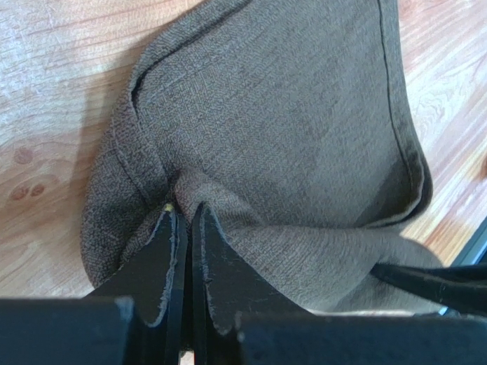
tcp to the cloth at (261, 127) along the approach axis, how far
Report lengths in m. Approx. 0.053 metres.
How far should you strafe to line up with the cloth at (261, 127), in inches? 1.2 inches to the right.
